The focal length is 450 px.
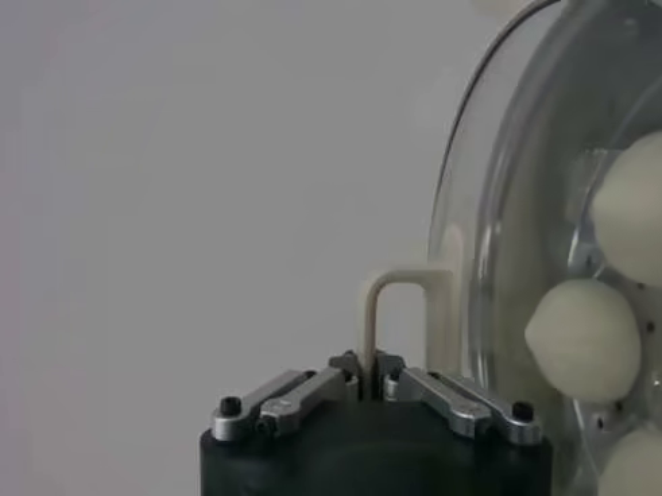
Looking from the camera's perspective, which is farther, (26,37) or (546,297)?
(26,37)

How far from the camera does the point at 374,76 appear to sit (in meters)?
0.522

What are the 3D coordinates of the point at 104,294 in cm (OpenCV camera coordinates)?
(-25.8, 5.3, 51.2)

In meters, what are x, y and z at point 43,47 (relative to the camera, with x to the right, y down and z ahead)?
(-0.326, -0.227, 0.515)

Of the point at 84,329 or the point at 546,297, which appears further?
the point at 84,329

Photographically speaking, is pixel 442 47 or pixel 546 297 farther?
pixel 442 47

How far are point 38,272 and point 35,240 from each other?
0.037 metres

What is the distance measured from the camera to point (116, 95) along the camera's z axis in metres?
0.517

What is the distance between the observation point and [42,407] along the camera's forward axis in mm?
510

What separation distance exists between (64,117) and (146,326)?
0.837ft

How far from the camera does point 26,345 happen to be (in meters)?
0.511

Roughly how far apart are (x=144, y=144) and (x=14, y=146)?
5.77 inches

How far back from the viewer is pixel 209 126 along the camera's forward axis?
518 mm

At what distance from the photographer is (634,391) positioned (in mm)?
253

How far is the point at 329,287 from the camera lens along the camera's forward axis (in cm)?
51.4

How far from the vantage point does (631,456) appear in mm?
231

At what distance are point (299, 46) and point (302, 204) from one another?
7.24 inches
